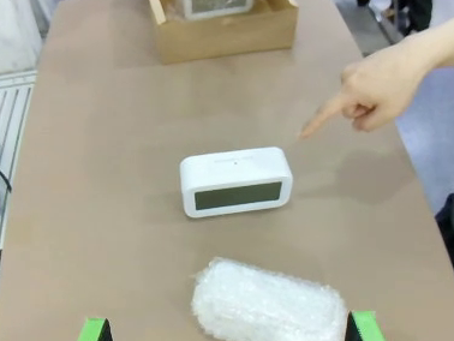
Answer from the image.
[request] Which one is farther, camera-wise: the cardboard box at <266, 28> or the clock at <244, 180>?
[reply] The cardboard box.
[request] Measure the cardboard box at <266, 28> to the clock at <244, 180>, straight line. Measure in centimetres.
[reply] About 33.8 cm.
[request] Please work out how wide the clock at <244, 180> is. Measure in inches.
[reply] About 3.1 in.
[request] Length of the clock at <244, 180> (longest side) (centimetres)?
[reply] About 13.2 cm.
